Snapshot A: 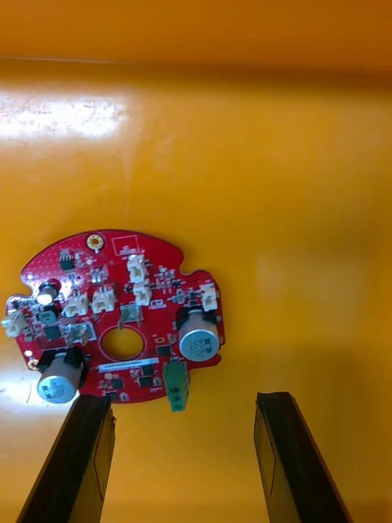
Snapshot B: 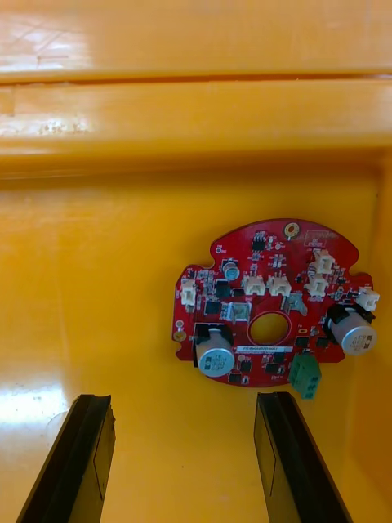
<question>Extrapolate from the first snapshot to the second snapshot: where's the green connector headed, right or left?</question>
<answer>Right.</answer>
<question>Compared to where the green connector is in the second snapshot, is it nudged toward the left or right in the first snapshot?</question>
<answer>Left.</answer>
